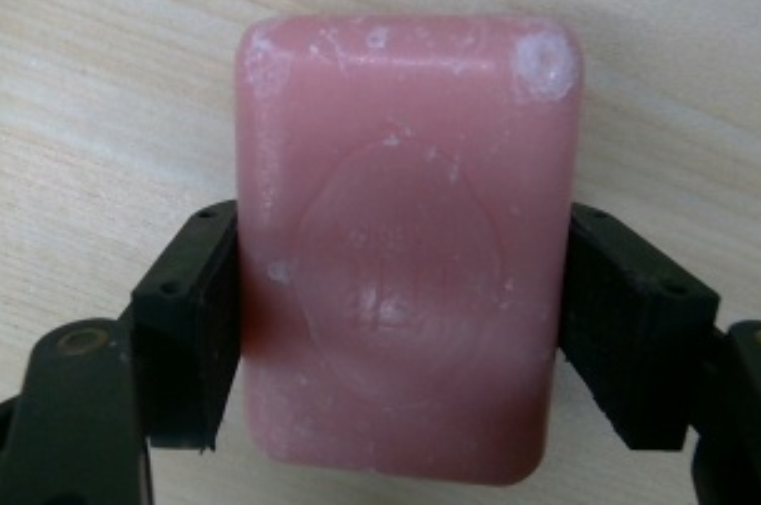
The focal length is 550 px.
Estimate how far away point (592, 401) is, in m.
0.116
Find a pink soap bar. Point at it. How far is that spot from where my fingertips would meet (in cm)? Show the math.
Where the fingertips would meet: at (390, 236), depth ≈ 11.2 cm
Pink soap bar: at (409, 111), depth ≈ 7.1 cm
Ahead = object depth − fingertip depth = 7.1 − 11.2 = -4.1 cm
Right of the fingertips ≈ -0.1 cm
Down from the fingertips ≈ -1.9 cm
Total distance = √(ahead² + right² + down²) = √((-4.1)² + (-0.1)² + (-1.9)²) = 4.5 cm
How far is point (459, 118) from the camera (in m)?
0.070
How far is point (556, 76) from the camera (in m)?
0.069
